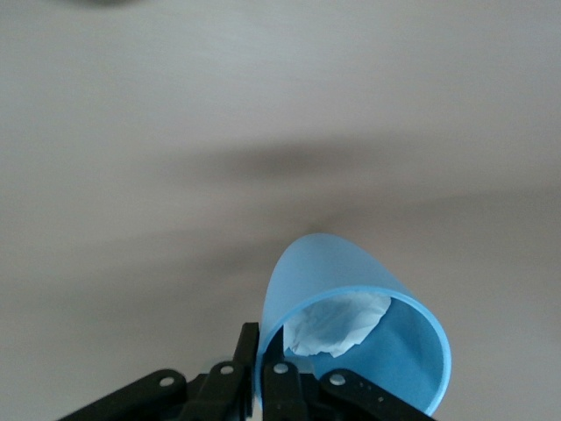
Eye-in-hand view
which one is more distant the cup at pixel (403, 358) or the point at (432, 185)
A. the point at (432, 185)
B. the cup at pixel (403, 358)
A
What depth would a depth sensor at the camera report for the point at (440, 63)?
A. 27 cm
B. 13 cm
A
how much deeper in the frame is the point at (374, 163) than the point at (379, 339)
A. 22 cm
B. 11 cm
B
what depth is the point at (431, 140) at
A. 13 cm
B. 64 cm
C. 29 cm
C
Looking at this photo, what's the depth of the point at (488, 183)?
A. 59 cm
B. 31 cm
B
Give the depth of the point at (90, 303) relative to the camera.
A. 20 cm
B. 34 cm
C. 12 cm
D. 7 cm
B
